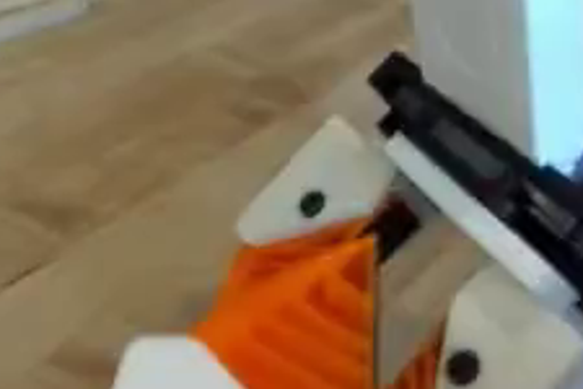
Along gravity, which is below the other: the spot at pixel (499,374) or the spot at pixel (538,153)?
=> The spot at pixel (499,374)
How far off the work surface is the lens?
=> About 28.7 centimetres
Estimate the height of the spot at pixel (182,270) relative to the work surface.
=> About 0.0 centimetres
